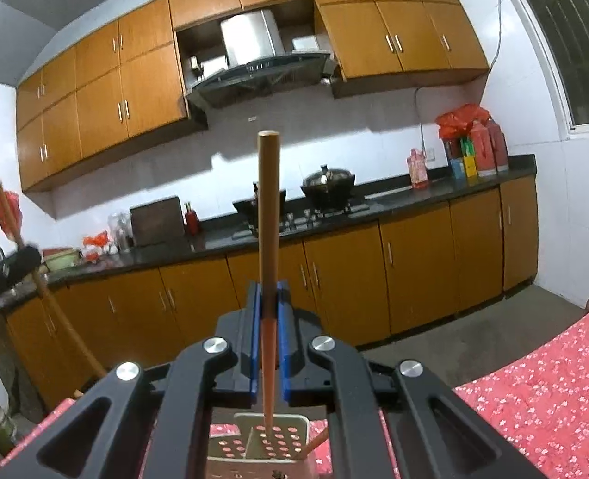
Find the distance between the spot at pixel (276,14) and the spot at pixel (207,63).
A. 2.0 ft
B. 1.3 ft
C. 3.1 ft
A.
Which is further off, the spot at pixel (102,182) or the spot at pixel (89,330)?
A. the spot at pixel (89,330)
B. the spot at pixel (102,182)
B.
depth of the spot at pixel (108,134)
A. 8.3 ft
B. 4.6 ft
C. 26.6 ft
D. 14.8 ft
B.
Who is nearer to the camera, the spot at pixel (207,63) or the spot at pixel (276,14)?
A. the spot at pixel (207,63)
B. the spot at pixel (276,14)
B.
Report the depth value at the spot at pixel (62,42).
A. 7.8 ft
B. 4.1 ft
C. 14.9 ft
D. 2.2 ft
B.
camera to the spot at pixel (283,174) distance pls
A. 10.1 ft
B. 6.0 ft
B.
